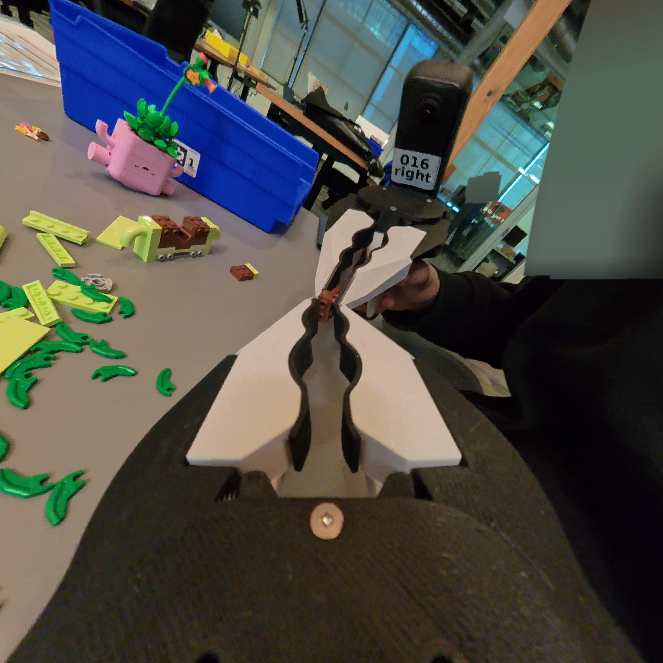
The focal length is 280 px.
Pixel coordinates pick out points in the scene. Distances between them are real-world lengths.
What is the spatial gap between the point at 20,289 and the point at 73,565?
0.181m

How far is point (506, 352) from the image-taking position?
10.89 inches

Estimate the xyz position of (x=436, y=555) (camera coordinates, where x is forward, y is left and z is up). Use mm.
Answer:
(46, -17, -37)

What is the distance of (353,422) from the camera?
7.3cm

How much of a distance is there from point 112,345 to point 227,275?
131 millimetres

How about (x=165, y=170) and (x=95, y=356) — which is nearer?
(x=95, y=356)

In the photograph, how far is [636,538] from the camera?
13.6 cm

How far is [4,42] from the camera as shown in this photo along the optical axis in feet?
1.244

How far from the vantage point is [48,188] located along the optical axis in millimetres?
229

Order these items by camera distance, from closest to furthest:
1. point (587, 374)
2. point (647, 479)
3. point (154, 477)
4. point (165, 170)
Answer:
point (154, 477) < point (647, 479) < point (587, 374) < point (165, 170)

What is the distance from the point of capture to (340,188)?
2.030 metres

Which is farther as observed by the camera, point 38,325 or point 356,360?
point 38,325

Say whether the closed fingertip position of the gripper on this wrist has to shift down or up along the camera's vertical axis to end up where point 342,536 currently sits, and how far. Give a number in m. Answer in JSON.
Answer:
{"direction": "down", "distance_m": 0.051}

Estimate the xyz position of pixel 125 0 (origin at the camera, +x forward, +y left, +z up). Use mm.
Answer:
(1596, 1182, 1897)

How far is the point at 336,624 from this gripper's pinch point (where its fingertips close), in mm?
126

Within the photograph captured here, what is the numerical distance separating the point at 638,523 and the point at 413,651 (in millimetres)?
181

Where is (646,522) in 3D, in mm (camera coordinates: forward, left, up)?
(136, -154, -93)

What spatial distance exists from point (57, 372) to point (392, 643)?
0.180 metres

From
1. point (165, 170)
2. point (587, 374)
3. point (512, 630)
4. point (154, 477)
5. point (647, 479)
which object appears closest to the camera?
point (512, 630)

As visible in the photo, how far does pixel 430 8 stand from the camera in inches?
173.44

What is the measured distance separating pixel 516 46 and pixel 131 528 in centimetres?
313.9

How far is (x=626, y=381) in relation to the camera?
169 millimetres

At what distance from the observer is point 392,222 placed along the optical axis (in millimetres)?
224

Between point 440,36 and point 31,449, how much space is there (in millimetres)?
6960

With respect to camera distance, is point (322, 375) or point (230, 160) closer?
point (322, 375)

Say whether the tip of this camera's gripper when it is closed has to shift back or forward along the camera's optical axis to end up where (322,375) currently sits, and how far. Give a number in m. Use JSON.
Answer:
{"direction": "forward", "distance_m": 0.092}

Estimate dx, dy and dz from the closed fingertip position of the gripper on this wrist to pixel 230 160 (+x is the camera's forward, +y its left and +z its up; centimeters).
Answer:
(18.7, 12.3, 19.4)
